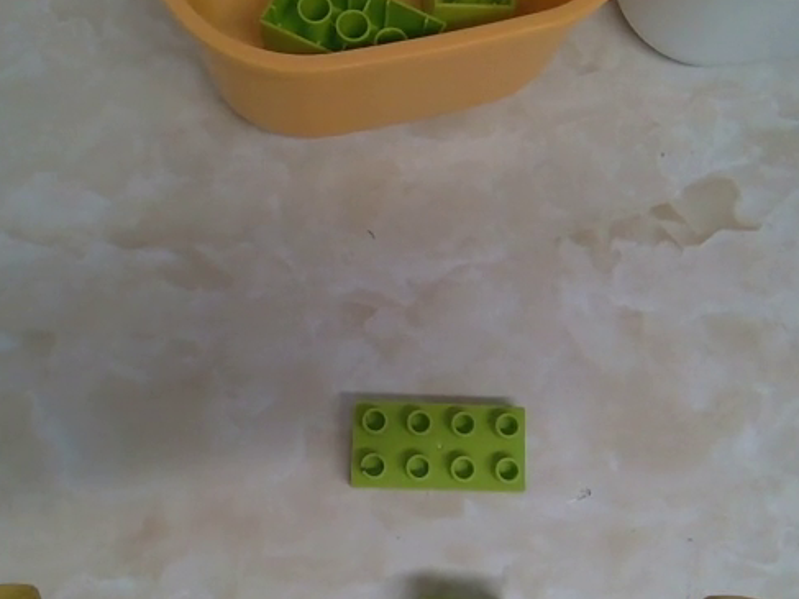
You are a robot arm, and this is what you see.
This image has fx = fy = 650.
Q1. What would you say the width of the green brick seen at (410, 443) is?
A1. It measures about 0.030m.

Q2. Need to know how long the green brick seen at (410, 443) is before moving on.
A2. Somewhere around 0.062m.

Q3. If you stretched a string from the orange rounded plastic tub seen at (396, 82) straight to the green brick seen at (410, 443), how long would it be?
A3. Around 0.124m.

